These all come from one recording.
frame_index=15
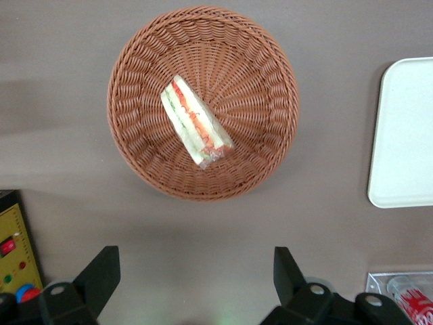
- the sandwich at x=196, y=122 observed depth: 360 mm.
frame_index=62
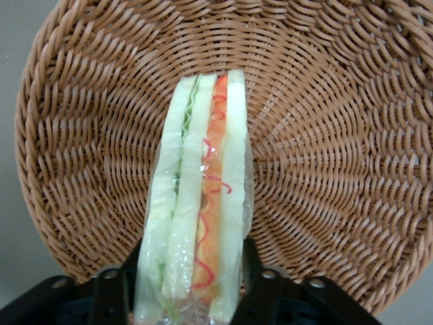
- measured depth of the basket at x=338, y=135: 198 mm.
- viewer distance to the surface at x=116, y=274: 115 mm.
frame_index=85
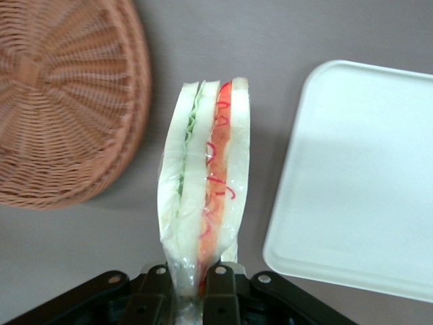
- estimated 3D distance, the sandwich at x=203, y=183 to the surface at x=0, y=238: 410 mm.
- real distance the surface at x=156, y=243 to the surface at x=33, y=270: 205 mm.
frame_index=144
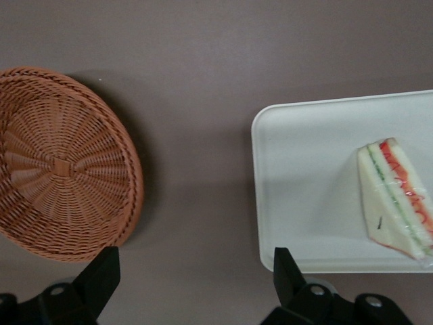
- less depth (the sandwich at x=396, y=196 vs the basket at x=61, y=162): The sandwich.
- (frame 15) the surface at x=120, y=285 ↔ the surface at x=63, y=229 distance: 173 mm.
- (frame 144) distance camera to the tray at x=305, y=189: 386 mm.
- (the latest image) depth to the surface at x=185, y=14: 341 mm.
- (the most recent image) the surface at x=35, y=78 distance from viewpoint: 331 mm.
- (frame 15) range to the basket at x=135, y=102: 432 mm.
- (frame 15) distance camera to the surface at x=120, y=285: 571 mm.
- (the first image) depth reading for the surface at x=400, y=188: 495 mm.
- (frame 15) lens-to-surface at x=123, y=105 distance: 410 mm.
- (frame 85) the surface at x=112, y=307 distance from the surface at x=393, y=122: 314 mm.
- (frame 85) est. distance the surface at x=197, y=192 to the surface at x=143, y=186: 222 mm.
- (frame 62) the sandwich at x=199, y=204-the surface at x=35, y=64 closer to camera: The sandwich at x=199, y=204.
